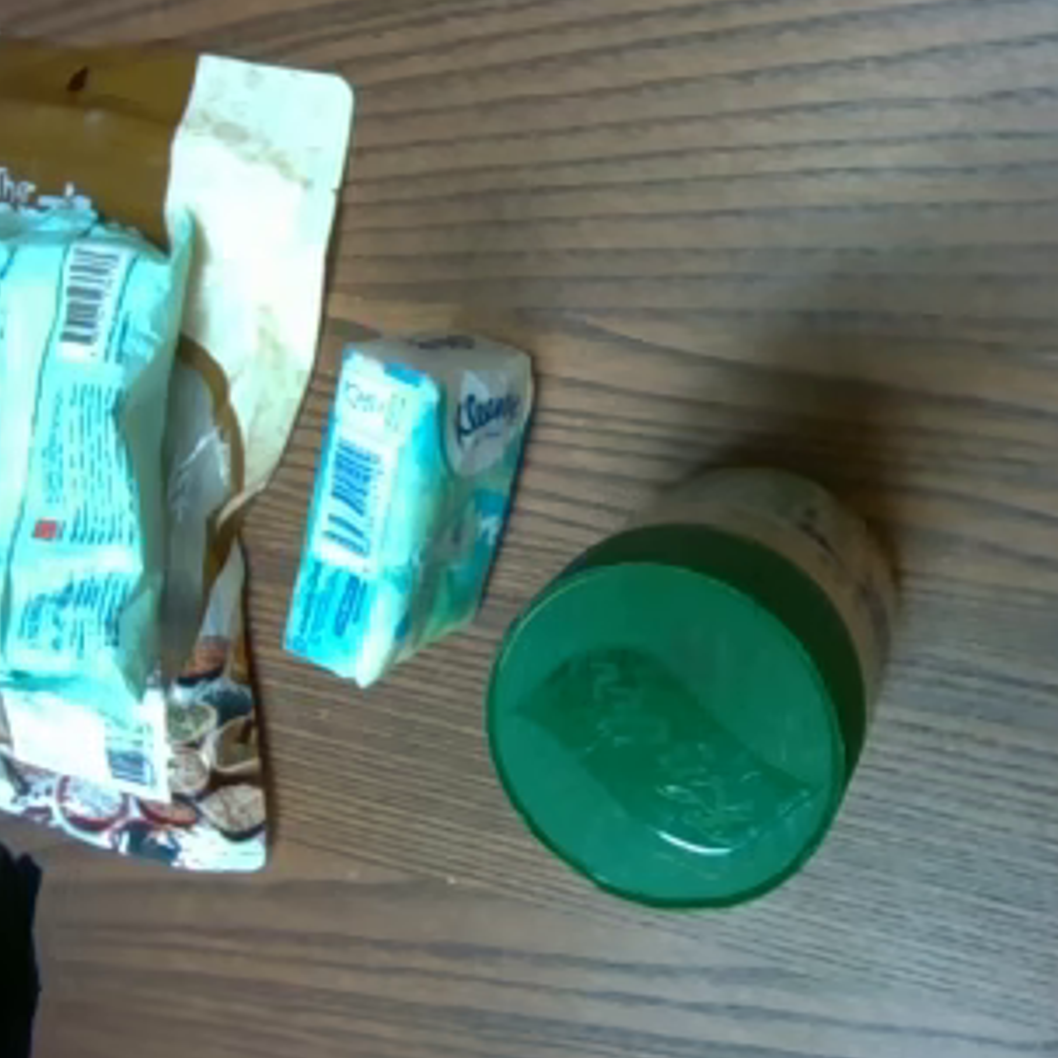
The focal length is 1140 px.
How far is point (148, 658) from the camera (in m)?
0.293
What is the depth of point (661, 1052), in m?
0.310
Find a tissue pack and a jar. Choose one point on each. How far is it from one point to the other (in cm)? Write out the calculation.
Tissue pack: at (399, 497), depth ≈ 23.9 cm
Jar: at (679, 724), depth ≈ 19.4 cm
Offset across the image ≈ 6.9 cm
Depth offset = 23.9 - 19.4 = 4.5 cm
Straight-line distance = √(offset across the image² + depth offset²) = √(6.9² + 4.5²) = 8.2 cm
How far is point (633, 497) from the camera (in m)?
0.278
